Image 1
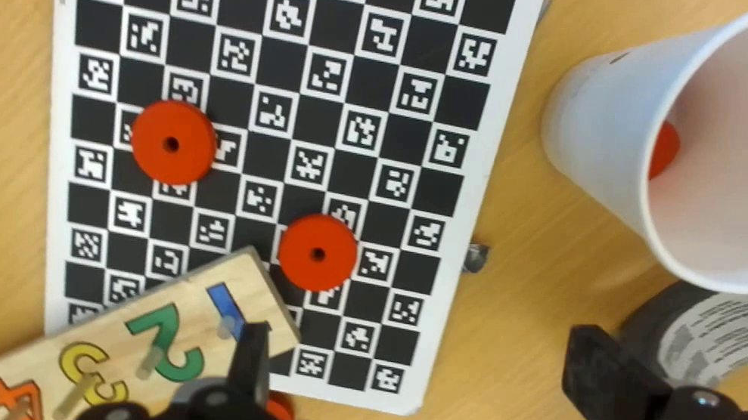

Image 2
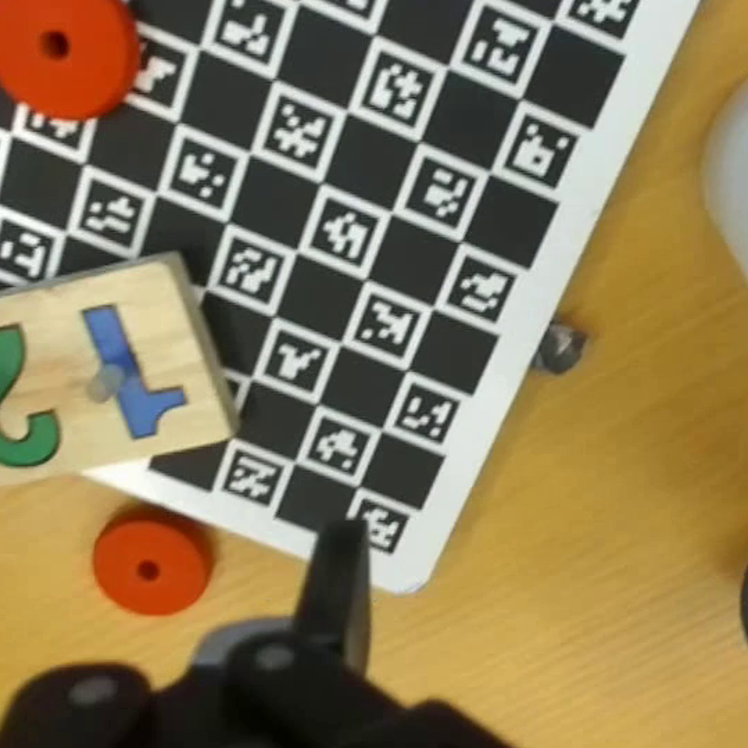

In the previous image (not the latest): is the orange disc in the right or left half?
Left

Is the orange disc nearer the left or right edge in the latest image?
Left

